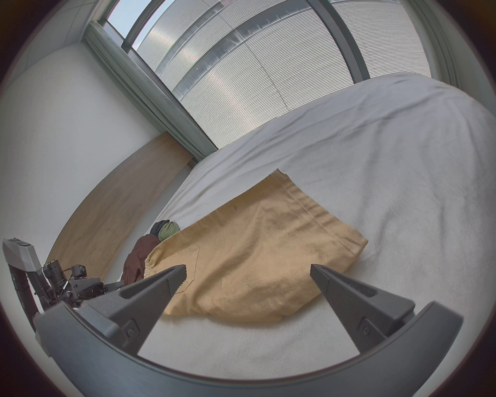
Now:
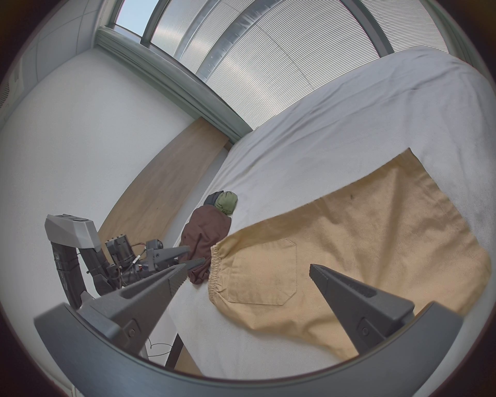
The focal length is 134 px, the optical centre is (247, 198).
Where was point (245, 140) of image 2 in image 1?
[206, 162]
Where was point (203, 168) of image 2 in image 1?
[161, 188]
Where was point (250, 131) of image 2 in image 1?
[214, 151]
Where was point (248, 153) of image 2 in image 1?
[203, 178]
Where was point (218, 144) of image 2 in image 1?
[180, 162]
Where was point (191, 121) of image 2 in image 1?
[155, 135]
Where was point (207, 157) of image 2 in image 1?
[167, 176]
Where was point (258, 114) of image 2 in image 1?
[224, 135]
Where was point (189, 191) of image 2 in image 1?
[143, 212]
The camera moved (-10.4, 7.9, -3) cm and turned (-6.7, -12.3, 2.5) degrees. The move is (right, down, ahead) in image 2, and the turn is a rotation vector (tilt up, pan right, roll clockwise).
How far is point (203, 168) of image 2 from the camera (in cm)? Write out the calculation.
Same point in image 1: (161, 188)
Lens distortion: too large to triangulate
Depth by eye ≈ 111.2 cm
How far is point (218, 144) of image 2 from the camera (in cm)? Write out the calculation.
Same point in image 1: (180, 162)
Lens distortion: too large to triangulate
Depth by eye ≈ 127.0 cm
